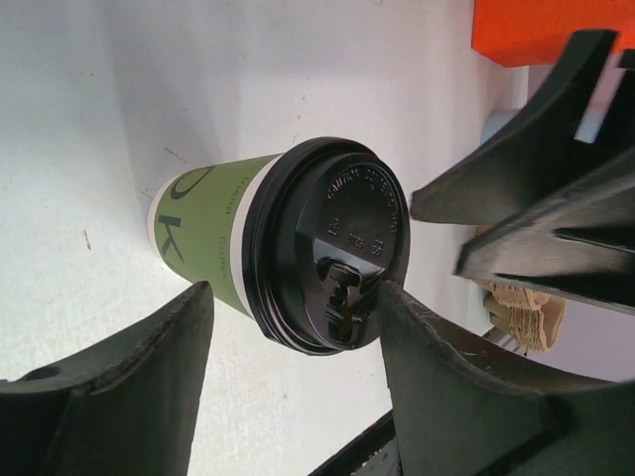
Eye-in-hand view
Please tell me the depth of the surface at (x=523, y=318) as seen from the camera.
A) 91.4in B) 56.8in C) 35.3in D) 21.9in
D) 21.9in
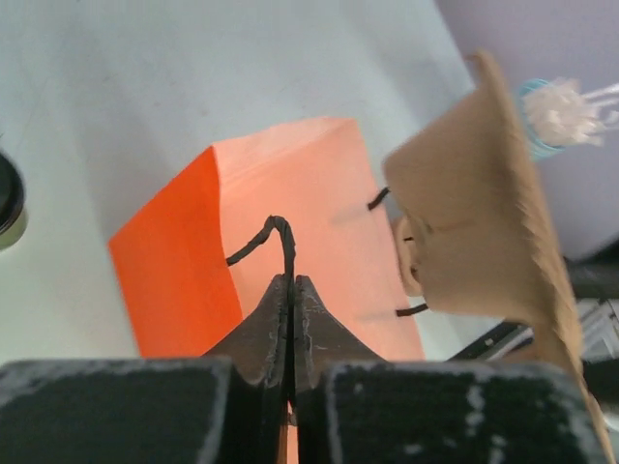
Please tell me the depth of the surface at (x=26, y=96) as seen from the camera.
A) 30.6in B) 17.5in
B) 17.5in
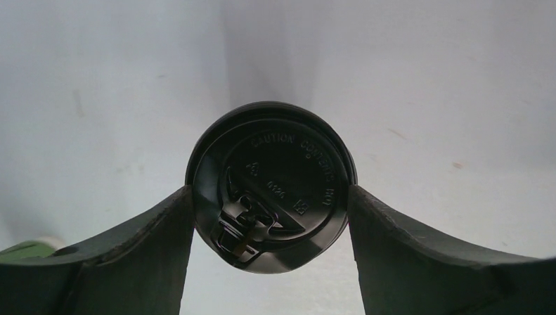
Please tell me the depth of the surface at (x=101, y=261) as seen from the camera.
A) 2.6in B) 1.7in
A) 2.6in
